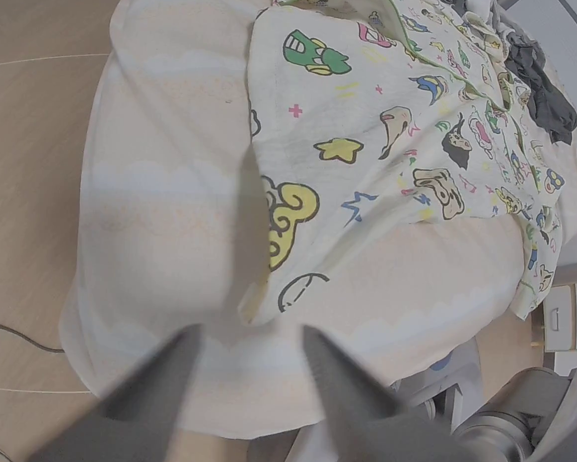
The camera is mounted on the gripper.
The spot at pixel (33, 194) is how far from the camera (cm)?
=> 37.4 centimeters.
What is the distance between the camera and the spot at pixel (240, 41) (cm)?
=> 13.9 centimeters.
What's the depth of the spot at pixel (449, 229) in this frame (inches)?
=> 7.0 inches.
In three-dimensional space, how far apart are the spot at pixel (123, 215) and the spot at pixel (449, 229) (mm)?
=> 210 millimeters.
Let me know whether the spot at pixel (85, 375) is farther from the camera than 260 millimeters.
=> No.
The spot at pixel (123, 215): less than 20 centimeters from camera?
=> Yes.
